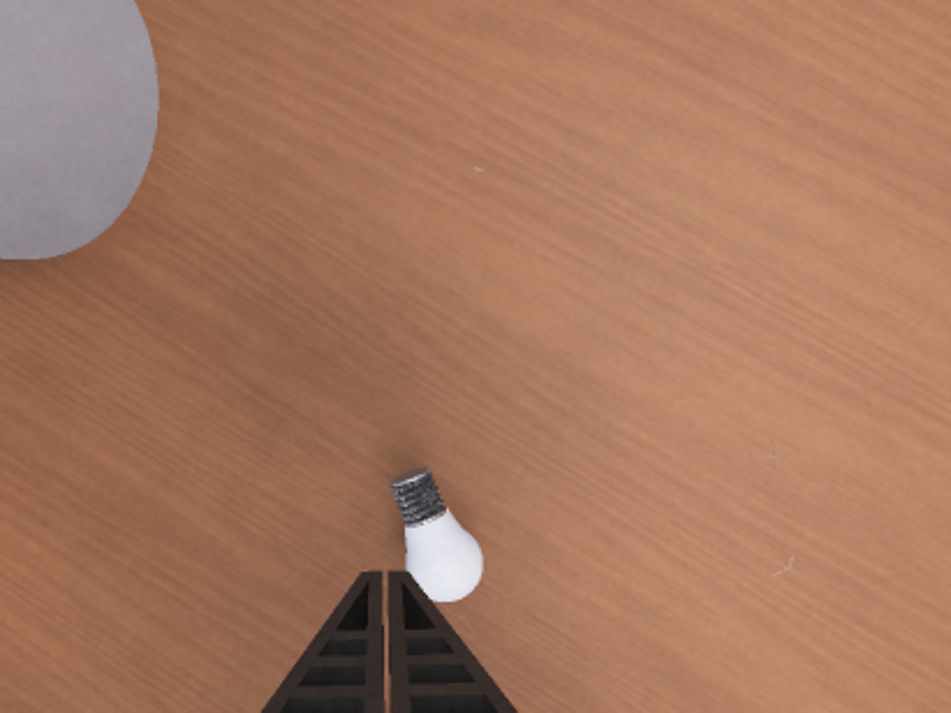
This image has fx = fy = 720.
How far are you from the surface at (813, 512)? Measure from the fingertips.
It's 111 mm.
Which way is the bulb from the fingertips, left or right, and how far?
I'd say 13 mm to the right.
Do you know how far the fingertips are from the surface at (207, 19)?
Looks like 151 mm.
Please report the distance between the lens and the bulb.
That's 178 mm.
